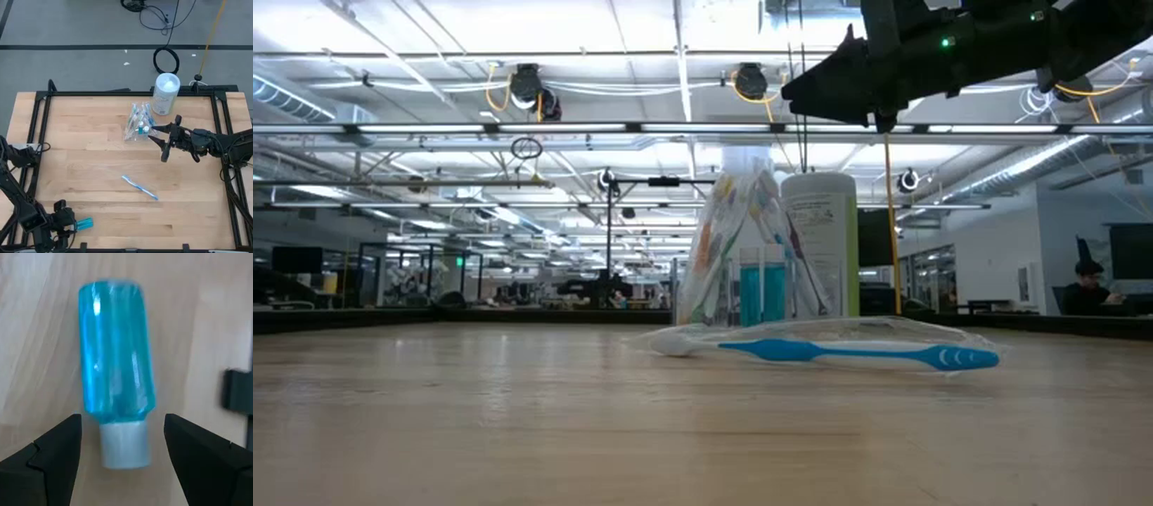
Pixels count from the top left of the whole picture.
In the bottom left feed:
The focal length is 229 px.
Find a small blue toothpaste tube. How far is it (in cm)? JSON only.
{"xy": [115, 379], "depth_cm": 10.4}
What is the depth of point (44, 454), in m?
0.067
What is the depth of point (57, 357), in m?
0.124
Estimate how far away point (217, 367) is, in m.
0.147
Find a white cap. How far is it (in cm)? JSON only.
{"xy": [124, 446], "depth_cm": 10.3}
